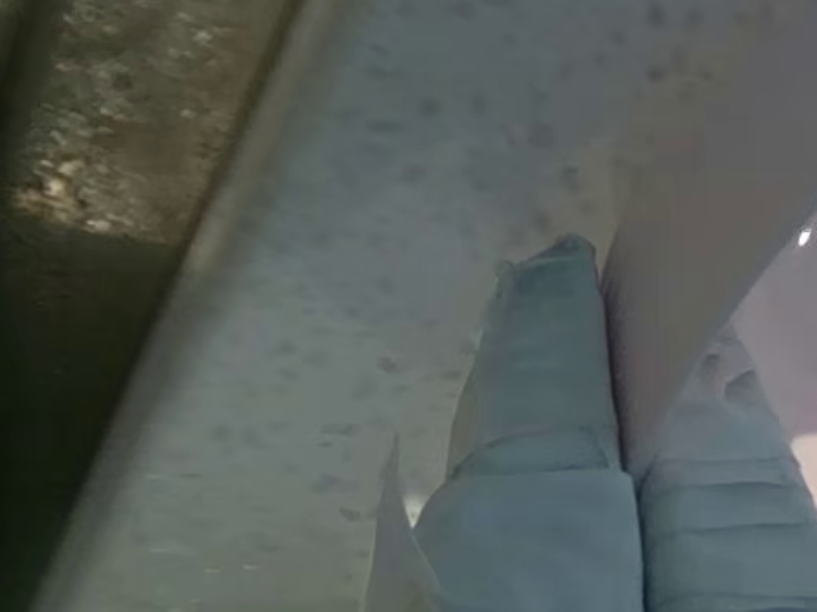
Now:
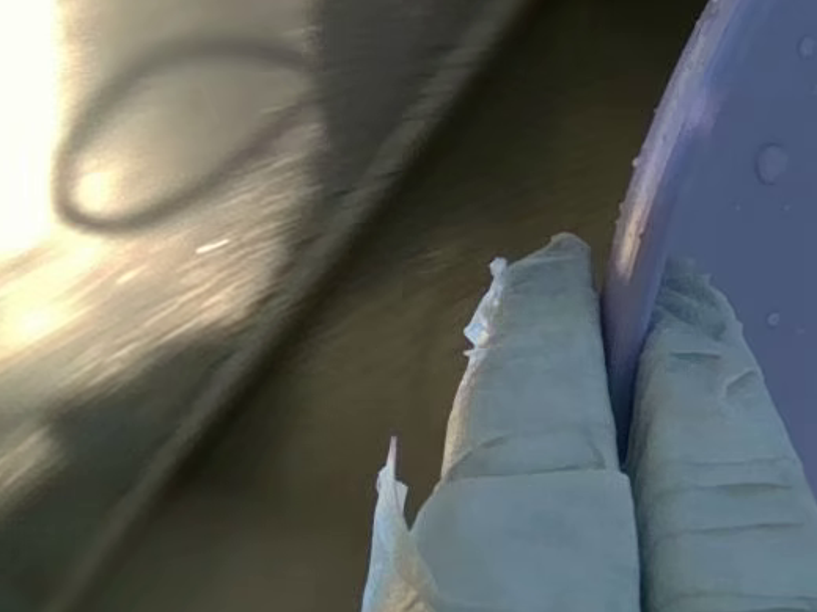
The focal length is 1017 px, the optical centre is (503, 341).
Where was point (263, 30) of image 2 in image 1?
out of view
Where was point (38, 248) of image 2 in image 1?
out of view
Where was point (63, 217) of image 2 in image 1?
out of view
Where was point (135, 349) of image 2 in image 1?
out of view
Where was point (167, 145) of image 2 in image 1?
out of view
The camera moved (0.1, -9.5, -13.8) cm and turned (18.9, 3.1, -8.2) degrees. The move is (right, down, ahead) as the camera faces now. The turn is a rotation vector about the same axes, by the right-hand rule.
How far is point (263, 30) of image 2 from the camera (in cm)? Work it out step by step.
Match in image 1: out of view, so can't triangulate
Estimated depth ≈ 41.3 cm
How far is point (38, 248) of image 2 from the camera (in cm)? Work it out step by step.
Match in image 1: out of view, so can't triangulate
Estimated depth ≈ 40.8 cm
